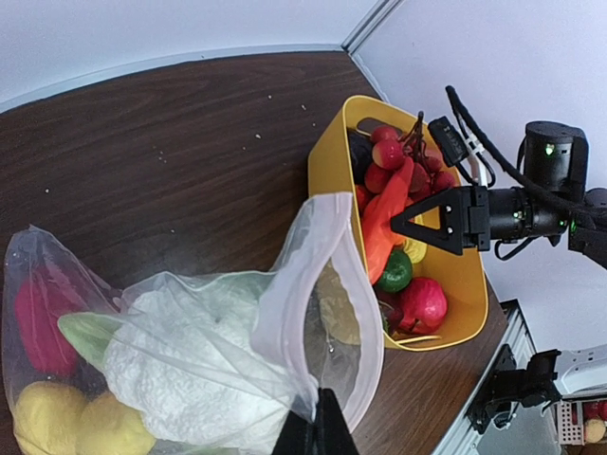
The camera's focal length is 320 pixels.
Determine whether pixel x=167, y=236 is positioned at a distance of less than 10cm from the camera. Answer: No
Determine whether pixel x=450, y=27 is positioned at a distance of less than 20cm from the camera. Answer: No
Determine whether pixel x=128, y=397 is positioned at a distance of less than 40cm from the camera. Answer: Yes
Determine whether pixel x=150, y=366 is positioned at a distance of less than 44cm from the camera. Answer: Yes
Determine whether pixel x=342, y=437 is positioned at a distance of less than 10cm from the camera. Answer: Yes
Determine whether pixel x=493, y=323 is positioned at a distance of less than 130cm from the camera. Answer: Yes
